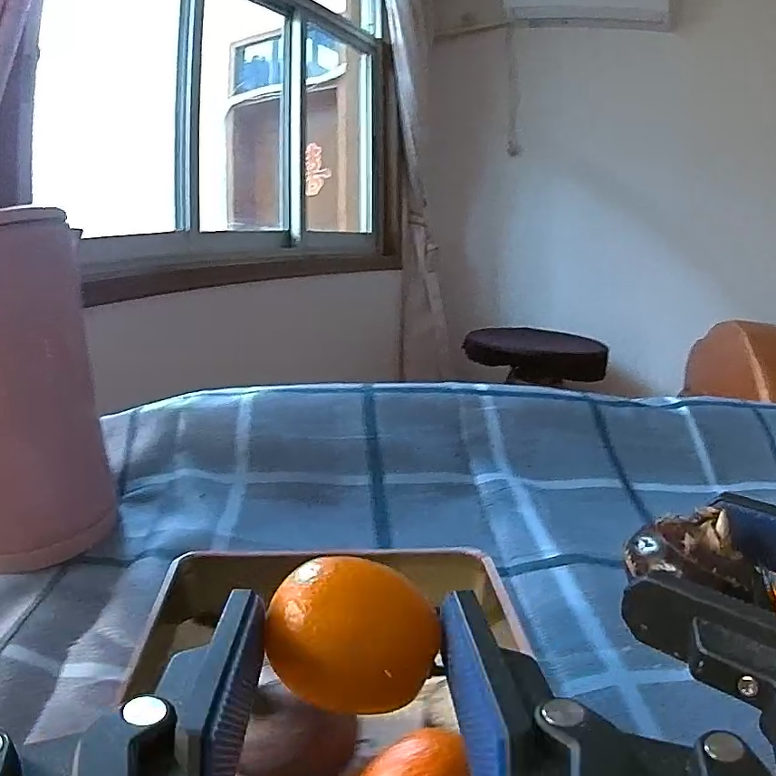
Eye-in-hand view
Suppose a leash fixed at the camera lets a toy go as far as the orange at (354, 639) at most. Could the toy get to the pink kettle? Return JSON.

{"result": "no"}

Compared with the pink kettle, which side edge of the frame is the orange at (354, 639) farther from, left or right? Return JSON.

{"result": "left"}

Measuring distance in pixels from the image's bottom edge, which of the orange at (354, 639) or the pink kettle is farther? Return JSON.

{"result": "the pink kettle"}

Suppose something hits the pink kettle on the side next to the orange at (354, 639). Does the pink kettle move left or right in the image? Return JSON.

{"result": "left"}

If a sensor reports each object's distance from the lens in meters, which reading would be lower, the orange at (354, 639) or the pink kettle? Return JSON.

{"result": "the orange"}

